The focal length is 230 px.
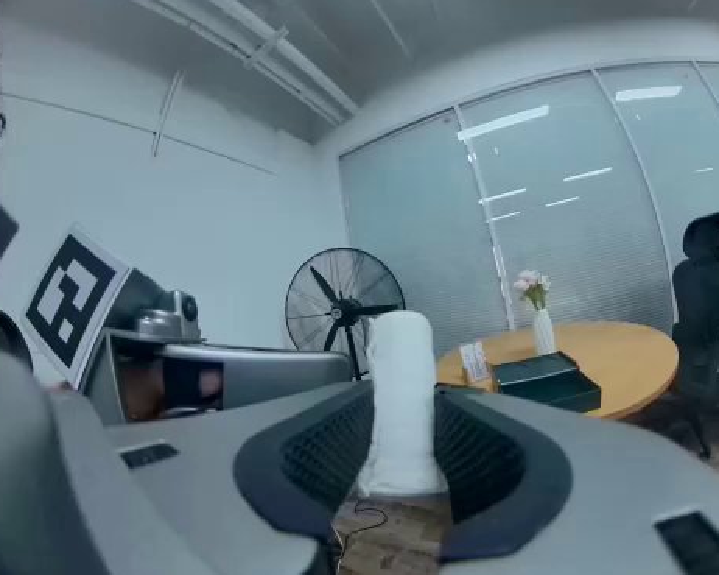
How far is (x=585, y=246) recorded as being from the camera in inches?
40.00

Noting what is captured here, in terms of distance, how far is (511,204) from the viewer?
4.139 ft

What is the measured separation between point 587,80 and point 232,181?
2703mm

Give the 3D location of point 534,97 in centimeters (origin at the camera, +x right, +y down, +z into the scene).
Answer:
(120.7, -136.4, 106.6)

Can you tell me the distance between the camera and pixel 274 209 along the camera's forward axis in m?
1.745

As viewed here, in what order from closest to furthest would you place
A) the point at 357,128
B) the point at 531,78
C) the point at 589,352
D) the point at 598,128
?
the point at 589,352
the point at 598,128
the point at 531,78
the point at 357,128

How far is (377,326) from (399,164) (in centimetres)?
188.8

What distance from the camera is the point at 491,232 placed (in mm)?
1353

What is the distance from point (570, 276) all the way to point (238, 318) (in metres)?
2.070

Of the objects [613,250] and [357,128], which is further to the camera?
[357,128]

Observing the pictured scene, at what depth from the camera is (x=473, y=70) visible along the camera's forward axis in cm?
128.3

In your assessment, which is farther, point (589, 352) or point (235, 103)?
point (235, 103)

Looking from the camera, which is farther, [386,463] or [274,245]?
[274,245]

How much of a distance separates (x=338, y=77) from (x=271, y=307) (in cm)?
241.0

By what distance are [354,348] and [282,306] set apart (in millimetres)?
586

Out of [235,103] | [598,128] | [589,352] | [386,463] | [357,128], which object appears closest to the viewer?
[386,463]

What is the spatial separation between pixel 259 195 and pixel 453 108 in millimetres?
1638

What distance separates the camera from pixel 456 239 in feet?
4.877

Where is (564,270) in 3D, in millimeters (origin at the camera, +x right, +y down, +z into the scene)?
(1246, -83, 1107)

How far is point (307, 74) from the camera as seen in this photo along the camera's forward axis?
1549 millimetres

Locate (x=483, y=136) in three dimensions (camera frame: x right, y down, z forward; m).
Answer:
(0.855, -1.081, 1.319)

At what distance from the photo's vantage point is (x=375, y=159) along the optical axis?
1.815 metres

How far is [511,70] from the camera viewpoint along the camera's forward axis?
3.679 ft
